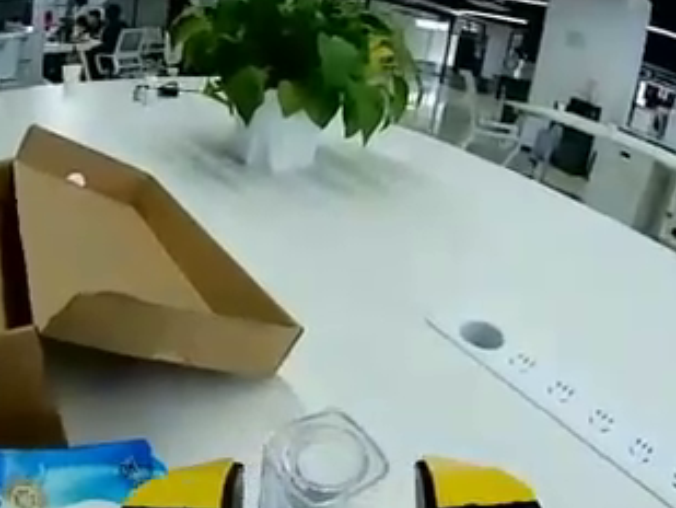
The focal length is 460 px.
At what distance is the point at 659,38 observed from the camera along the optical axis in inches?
184.18

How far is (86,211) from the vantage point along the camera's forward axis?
358 millimetres

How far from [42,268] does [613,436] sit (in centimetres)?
39.7

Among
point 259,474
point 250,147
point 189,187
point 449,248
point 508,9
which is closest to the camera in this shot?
point 259,474

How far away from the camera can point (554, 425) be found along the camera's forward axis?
288 mm

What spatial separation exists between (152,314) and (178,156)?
566mm

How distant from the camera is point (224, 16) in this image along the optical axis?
1.767ft

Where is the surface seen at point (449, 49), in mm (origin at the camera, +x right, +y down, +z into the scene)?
(1440, -2630, 5402)

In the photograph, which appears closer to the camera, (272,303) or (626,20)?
(272,303)

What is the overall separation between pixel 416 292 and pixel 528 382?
141 millimetres

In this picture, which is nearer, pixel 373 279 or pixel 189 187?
pixel 373 279

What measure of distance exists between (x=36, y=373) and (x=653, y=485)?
37.9 centimetres

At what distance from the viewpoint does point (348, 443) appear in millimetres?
105

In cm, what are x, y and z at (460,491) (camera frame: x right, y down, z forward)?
(2.8, 5.3, 9.0)

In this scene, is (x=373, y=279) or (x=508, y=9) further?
(x=508, y=9)

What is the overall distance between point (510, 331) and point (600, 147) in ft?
8.930

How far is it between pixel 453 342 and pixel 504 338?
2.01 inches

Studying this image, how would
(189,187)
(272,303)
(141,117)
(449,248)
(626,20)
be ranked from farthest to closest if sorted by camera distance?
1. (626,20)
2. (141,117)
3. (189,187)
4. (449,248)
5. (272,303)

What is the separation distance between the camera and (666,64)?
4793mm

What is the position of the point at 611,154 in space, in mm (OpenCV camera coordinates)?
(1712, -627, 2478)

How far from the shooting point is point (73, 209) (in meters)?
0.342

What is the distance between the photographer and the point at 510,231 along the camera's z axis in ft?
2.012

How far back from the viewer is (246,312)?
0.311 meters
